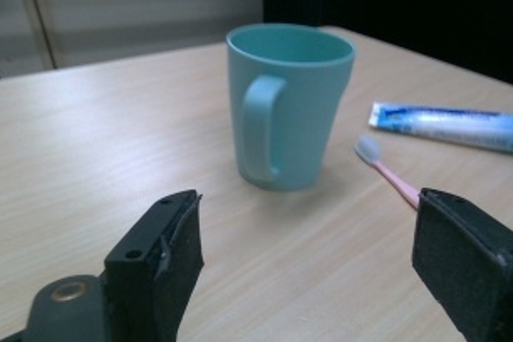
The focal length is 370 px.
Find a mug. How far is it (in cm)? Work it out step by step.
Pixel: (304, 47)
Edges: (290, 25), (290, 190)
Apparent size = 190 - 25 = 165 px
Physical size: about 12.5 cm
Depth = focal length * physical size / apparent size = 370 * 12.5 / 165 = 28.0 cm
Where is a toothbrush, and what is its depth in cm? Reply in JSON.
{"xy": [367, 150], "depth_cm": 32.6}
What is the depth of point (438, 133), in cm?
35.2
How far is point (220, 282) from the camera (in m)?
0.208
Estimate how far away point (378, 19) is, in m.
1.108
